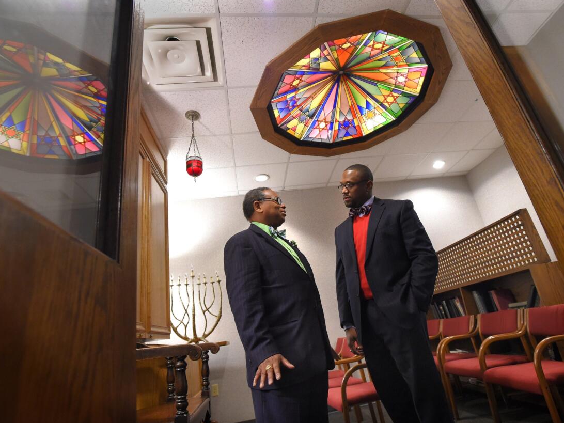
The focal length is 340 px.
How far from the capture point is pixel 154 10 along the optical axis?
2150 millimetres

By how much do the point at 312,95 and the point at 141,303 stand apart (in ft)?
7.94

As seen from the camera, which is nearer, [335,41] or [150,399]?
[150,399]

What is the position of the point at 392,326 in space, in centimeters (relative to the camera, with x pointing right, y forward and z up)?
(47, 145, -49)

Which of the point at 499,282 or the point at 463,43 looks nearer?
the point at 463,43

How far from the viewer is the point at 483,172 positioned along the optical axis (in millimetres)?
4968

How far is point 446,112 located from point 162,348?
357 centimetres

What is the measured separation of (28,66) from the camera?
42 cm

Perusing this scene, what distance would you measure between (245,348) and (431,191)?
4763mm

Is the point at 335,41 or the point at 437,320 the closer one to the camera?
the point at 335,41

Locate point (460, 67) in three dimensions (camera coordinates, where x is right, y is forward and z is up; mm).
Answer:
(1575, 2993, 1269)

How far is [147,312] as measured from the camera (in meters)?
2.59

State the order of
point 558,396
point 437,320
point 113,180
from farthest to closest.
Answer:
point 437,320, point 558,396, point 113,180

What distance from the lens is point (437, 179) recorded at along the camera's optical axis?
5.30 metres

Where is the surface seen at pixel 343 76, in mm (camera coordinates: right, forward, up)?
(581, 3192, 1269)

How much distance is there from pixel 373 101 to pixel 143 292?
284 centimetres

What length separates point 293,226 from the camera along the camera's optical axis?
4.87m

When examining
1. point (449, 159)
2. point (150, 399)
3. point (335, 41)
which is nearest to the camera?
point (150, 399)

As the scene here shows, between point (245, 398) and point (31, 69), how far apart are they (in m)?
4.32

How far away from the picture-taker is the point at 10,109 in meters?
0.37

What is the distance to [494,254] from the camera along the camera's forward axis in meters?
3.45

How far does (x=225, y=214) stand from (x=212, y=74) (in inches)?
96.7

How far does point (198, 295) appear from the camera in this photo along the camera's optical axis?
4.25 meters
